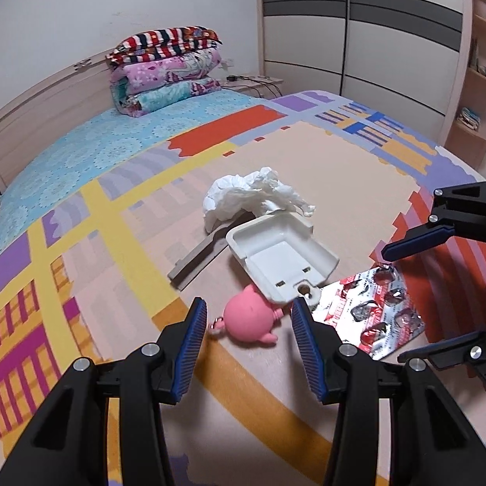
Question: In image coordinates where y increases downward, which object has the bigger y value: the pink rubber toy or the crumpled white tissue?
Answer: The pink rubber toy.

Question: Claim one: the white plastic tray at pixel [279, 255] is bigger than the pink rubber toy. Claim two: the pink rubber toy is bigger than the white plastic tray at pixel [279, 255]. Which claim is false, claim one or claim two?
Answer: Claim two.

Question: If a gripper is opened to exactly fit the pink rubber toy and then used on the white plastic tray at pixel [279, 255], would the opening be too narrow or too wide?
Answer: Too narrow.

